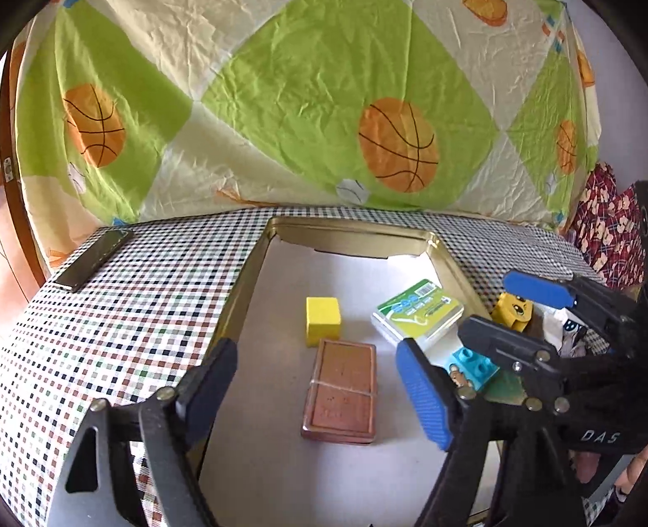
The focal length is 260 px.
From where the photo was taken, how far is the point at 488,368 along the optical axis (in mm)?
129

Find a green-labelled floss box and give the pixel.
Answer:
(419, 312)

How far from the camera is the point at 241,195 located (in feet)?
1.305

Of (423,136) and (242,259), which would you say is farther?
(423,136)

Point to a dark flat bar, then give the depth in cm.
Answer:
[95, 261], 26.0 cm

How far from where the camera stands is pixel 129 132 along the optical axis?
10.71 inches

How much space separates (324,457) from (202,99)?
1.404ft

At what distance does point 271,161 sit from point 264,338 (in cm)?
28.4

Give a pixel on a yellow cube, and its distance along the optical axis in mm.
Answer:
(321, 318), 180 mm

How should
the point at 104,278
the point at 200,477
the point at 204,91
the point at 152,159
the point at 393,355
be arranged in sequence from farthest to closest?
the point at 152,159 > the point at 204,91 > the point at 104,278 > the point at 393,355 > the point at 200,477

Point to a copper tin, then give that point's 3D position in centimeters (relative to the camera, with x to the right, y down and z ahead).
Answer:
[342, 392], at (1.2, 7.8, 14.0)

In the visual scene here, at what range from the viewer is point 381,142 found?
1.180ft

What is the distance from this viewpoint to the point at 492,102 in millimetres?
332

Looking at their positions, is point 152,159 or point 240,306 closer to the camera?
point 240,306

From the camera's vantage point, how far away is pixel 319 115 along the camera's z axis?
1.066 ft

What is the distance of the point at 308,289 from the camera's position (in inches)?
9.67

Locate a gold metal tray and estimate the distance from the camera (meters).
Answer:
(352, 239), 0.296 meters

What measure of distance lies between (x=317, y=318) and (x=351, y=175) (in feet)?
0.930

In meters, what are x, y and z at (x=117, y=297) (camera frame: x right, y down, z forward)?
(-0.232, 0.036, 0.216)

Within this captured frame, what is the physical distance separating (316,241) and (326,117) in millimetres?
189

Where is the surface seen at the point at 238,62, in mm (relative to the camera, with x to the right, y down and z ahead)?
(-113, -278, 256)

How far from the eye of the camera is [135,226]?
36.6cm
